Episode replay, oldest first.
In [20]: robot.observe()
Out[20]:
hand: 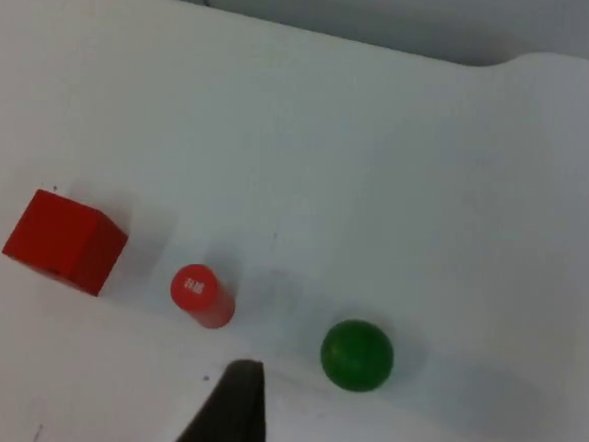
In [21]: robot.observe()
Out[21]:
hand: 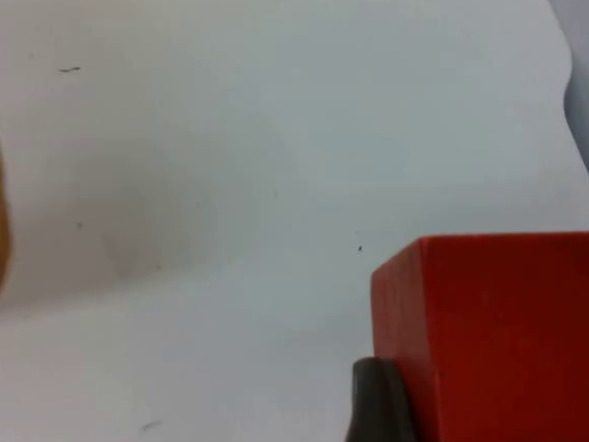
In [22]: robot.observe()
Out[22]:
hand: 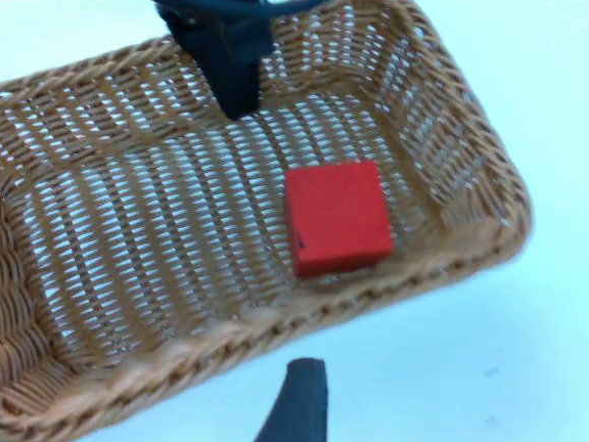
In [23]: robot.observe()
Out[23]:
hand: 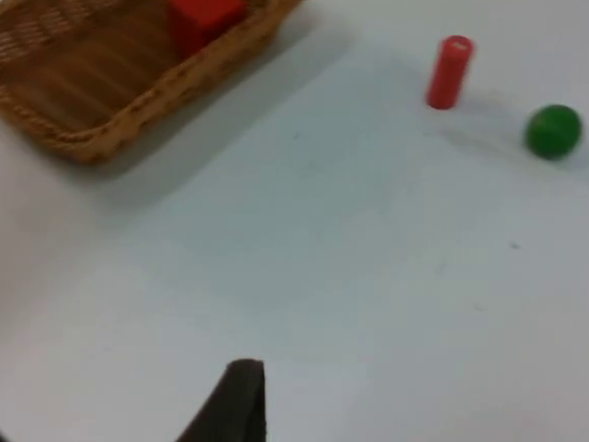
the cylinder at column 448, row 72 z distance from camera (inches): 20.7
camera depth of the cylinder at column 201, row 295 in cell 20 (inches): 14.1
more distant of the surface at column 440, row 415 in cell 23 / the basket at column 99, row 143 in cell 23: basket at column 99, row 143 in cell 23
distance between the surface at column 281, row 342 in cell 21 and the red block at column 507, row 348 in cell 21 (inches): 12.4
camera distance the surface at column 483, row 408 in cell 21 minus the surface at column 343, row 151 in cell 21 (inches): -13.9
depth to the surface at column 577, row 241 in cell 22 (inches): 21.3
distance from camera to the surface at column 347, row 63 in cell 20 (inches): 18.9
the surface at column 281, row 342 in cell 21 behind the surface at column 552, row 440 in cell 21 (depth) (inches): 12.2
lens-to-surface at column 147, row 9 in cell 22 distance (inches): 24.0
